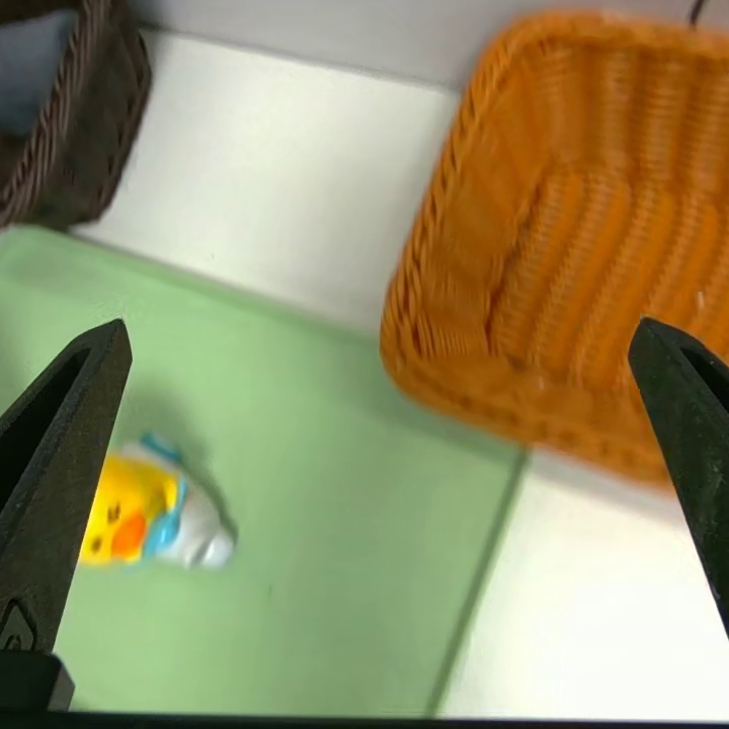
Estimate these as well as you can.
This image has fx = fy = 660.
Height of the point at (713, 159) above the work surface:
32 mm
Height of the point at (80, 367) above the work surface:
286 mm
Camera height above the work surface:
375 mm
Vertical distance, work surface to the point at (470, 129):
88 mm
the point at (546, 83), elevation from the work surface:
61 mm
